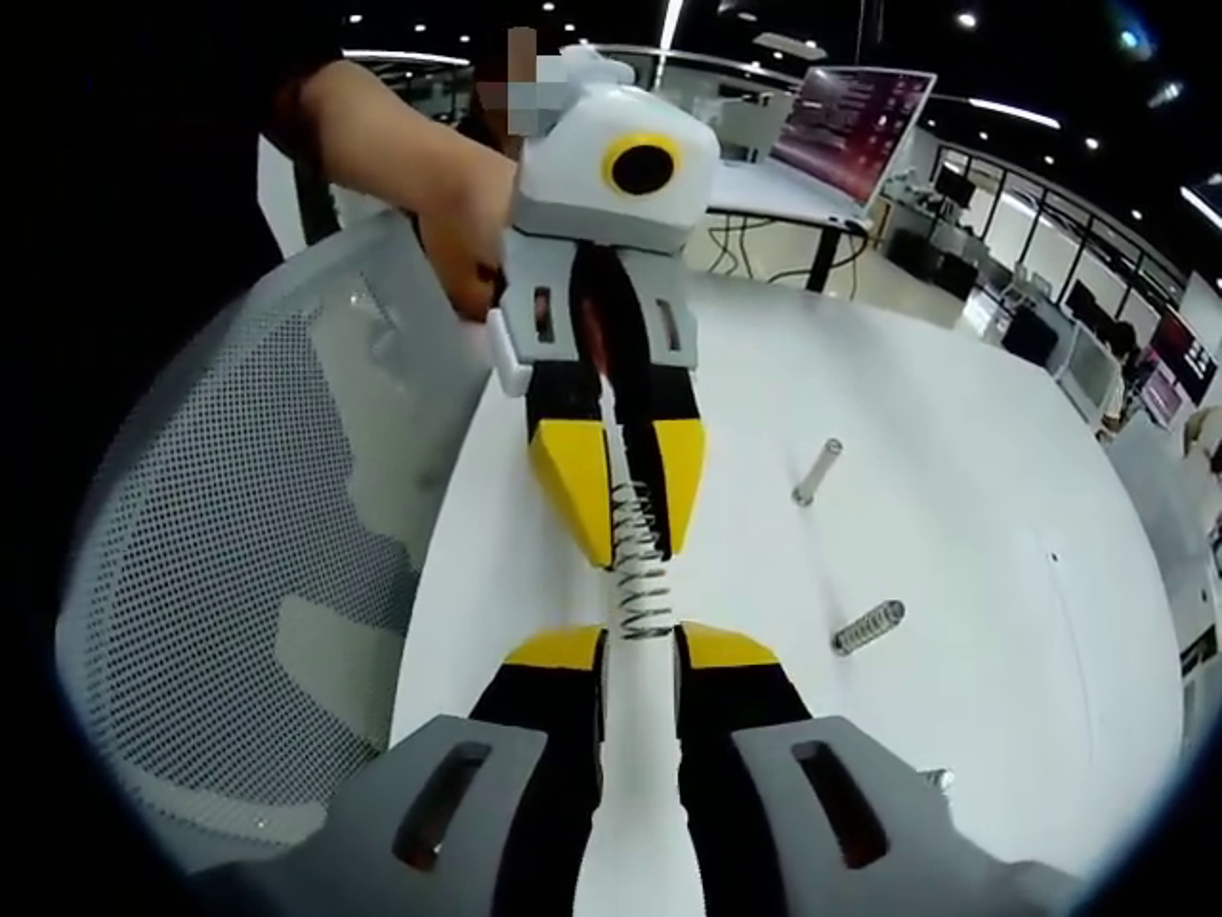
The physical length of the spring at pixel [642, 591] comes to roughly 2 inches.
